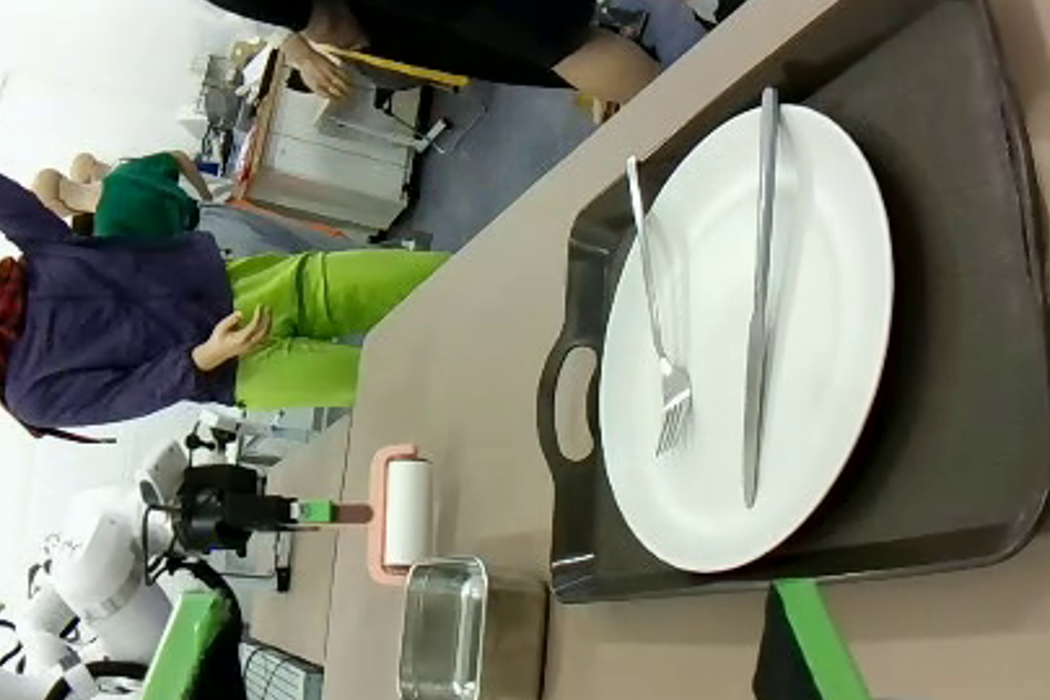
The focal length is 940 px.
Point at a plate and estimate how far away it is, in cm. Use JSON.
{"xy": [828, 346], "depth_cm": 43.6}
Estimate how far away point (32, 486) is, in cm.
433.8
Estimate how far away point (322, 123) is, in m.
3.854
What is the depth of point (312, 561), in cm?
237.3
